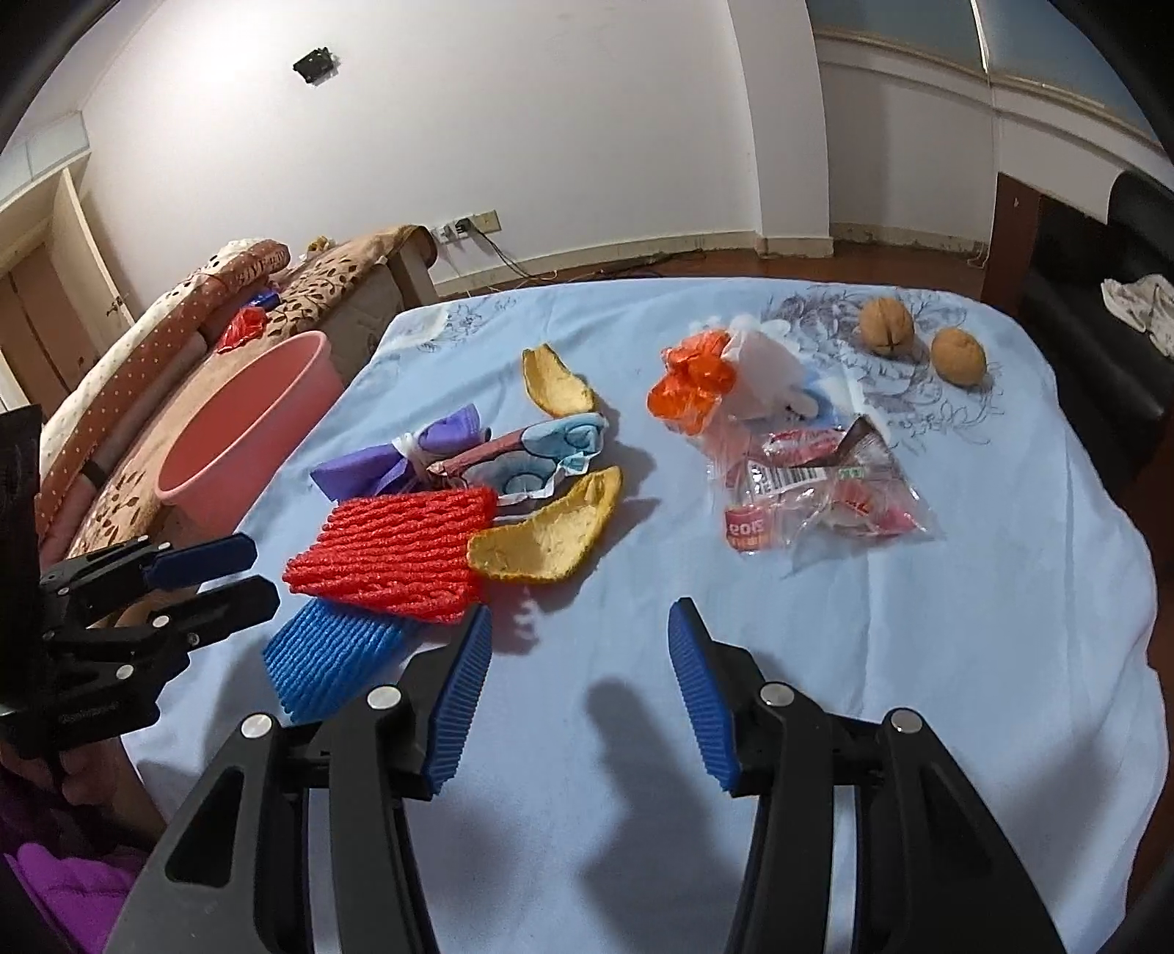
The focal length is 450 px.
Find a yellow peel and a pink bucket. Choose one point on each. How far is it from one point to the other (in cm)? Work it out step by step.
Yellow peel: pixel (544, 548), depth: about 17.6 cm
Pink bucket: pixel (234, 465), depth: about 25.8 cm
Offset across the image: about 24.5 cm
Depth offset = 25.8 - 17.6 = 8.2 cm
Straight-line distance = sqrt(offset across the image^2 + depth offset^2) = sqrt(24.5^2 + 8.2^2) = 25.8 cm
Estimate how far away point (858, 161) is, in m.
1.161
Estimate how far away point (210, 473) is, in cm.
24.7
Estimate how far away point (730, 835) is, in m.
0.100
